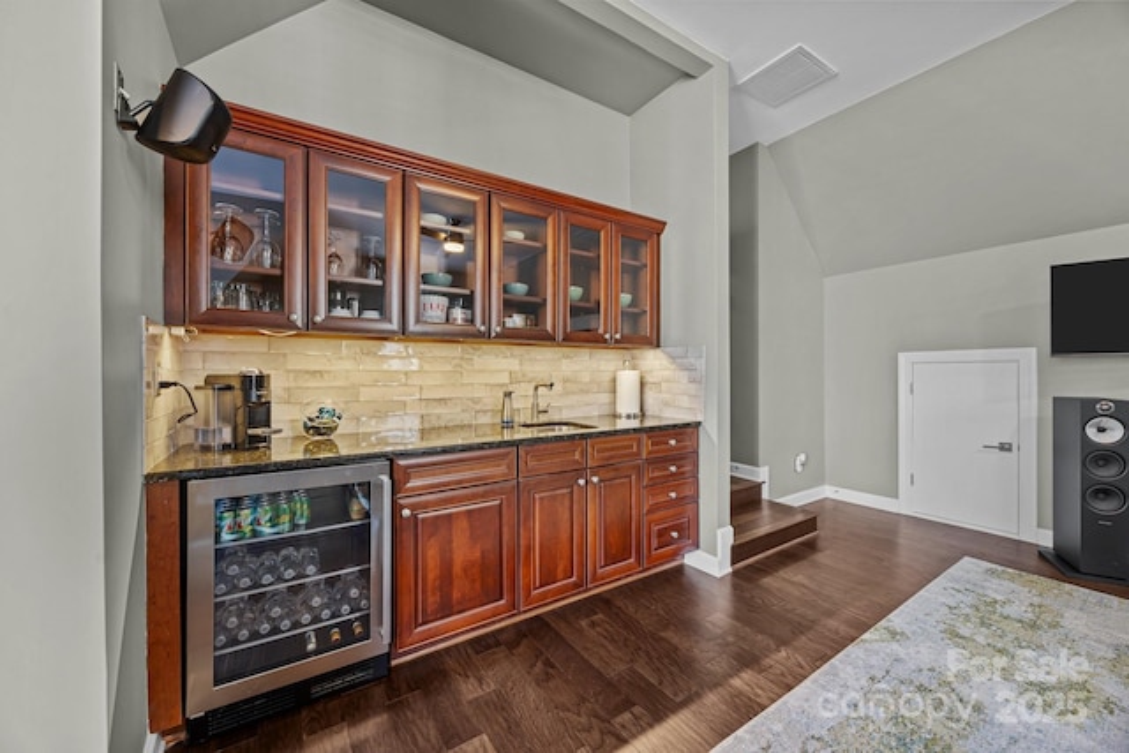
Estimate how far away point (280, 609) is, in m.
1.833
